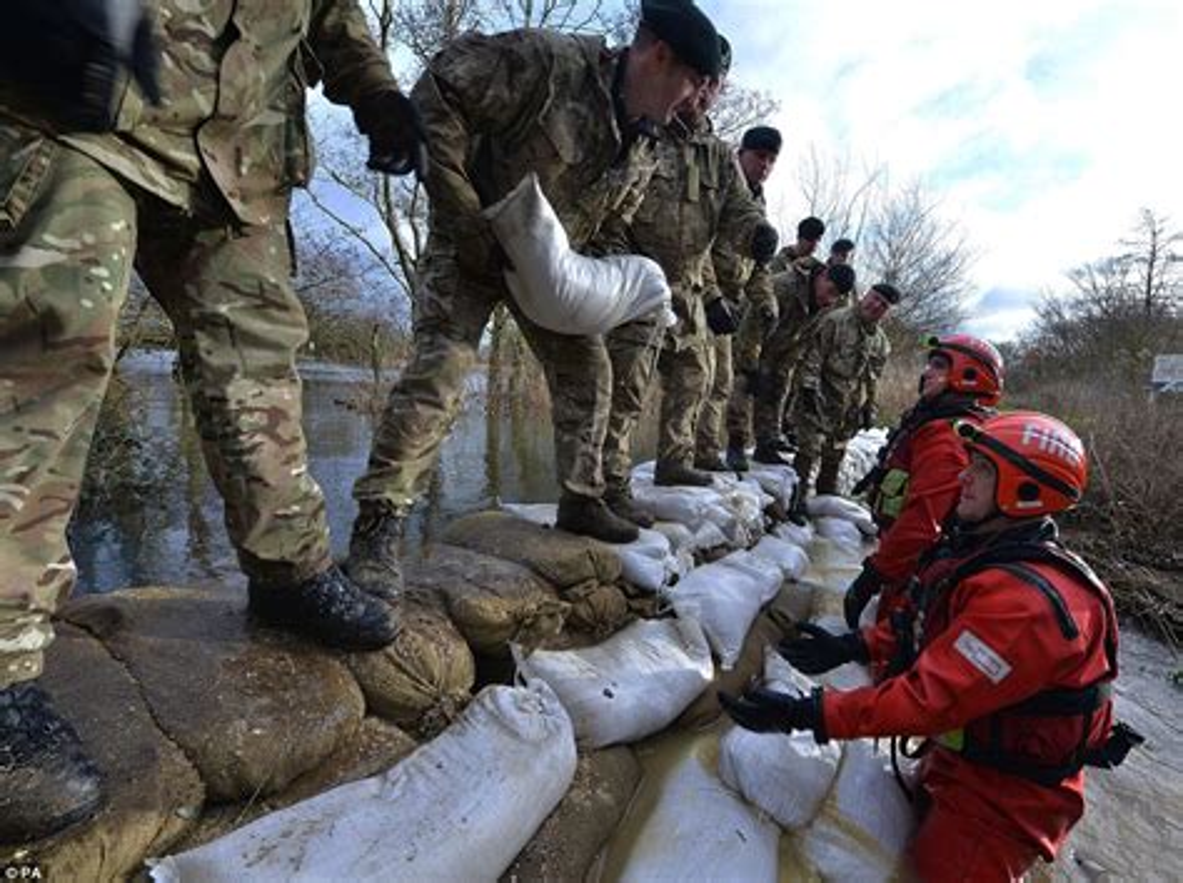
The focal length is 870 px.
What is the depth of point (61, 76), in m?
1.109
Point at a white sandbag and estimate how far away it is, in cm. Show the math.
Pixel: (627, 679)
Edges: (560, 697), (710, 657)
Span in the image = √((710 − 560)² + (697 − 657)²) = 155 px
Actual span ≈ 35.6 cm
Depth = focal length × actual span ÷ span in the image = 870 × 35.6 ÷ 155 = 199.8 cm
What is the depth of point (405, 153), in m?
1.706
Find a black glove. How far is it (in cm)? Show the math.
Pixel: (774, 712)
Edges: (720, 704), (819, 717)
Span in the image = √((819 − 720)² + (717 − 704)²) = 100 px
Actual span ≈ 19.2 cm
Depth = focal length × actual span ÷ span in the image = 870 × 19.2 ÷ 100 = 167.0 cm
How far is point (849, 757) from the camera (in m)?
2.001
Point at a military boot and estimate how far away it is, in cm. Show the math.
Pixel: (325, 612)
Edges: (250, 594), (395, 627)
Span in the image = √((395 − 250)² + (627 − 594)²) = 149 px
Actual span ≈ 27.6 cm
Depth = focal length × actual span ÷ span in the image = 870 × 27.6 ÷ 149 = 161.2 cm
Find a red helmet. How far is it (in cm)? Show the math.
Pixel: (1029, 462)
Edges: (959, 422), (1079, 497)
Span in the image = √((1079 − 959)² + (497 − 422)²) = 142 px
Actual span ≈ 29.4 cm
Depth = focal length × actual span ÷ span in the image = 870 × 29.4 ÷ 142 = 180.1 cm
